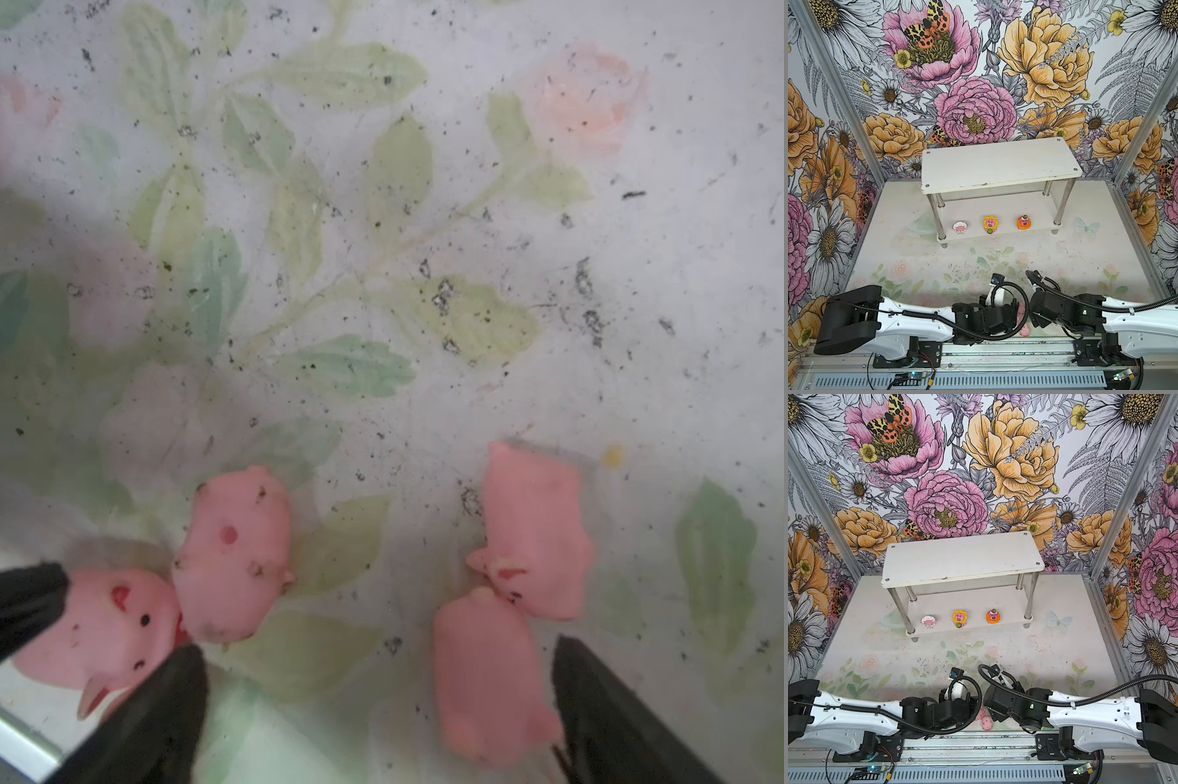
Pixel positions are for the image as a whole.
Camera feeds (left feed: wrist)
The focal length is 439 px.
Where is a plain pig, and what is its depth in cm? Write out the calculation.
Location: (490, 677)
Opposite edges: (434, 694), (540, 662)
Apparent size = √((540 - 434)² + (694 - 662)²) = 111 px
Actual size ≈ 3.2 cm
Depth = focal length · actual size / apparent size = 439 · 3.2 / 111 = 12.7 cm
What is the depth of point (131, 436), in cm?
15.4
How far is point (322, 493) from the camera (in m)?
0.152
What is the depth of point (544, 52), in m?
0.173
